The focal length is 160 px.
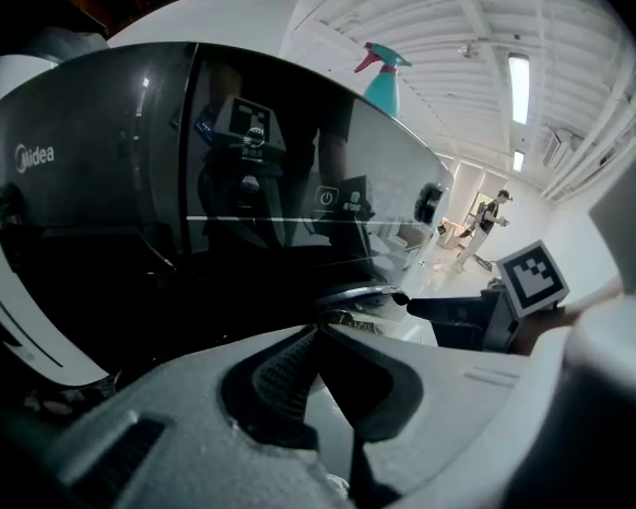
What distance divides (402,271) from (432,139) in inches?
232.72

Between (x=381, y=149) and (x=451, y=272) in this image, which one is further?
(x=451, y=272)

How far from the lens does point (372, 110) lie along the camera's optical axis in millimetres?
89

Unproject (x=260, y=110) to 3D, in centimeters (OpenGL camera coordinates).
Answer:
(-2.8, 7.0, -6.2)

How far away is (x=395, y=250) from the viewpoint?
21.1 centimetres

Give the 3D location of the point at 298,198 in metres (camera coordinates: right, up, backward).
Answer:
(-0.012, 0.035, -0.099)

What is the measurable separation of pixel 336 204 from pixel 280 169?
5.0cm

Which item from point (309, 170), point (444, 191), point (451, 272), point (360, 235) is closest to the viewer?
point (309, 170)

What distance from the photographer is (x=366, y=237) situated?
158 millimetres

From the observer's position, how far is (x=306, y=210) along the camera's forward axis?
0.12 m

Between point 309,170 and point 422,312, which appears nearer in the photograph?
point 309,170

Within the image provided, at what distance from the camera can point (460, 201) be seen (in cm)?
397.2

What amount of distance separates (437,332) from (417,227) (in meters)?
0.15

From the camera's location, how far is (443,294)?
1.96m

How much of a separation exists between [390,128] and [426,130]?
5.55 m

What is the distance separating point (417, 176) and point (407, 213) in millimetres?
45

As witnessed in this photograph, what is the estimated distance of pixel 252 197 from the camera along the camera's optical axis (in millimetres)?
99

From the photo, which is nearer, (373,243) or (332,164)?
(332,164)

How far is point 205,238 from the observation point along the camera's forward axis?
96 millimetres

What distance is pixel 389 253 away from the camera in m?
0.21

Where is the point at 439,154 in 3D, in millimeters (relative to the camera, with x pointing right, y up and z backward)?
(3993, 3209, -4124)

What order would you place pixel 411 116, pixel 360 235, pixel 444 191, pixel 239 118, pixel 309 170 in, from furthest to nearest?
pixel 411 116
pixel 444 191
pixel 360 235
pixel 309 170
pixel 239 118

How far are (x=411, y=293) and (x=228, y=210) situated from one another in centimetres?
213.9
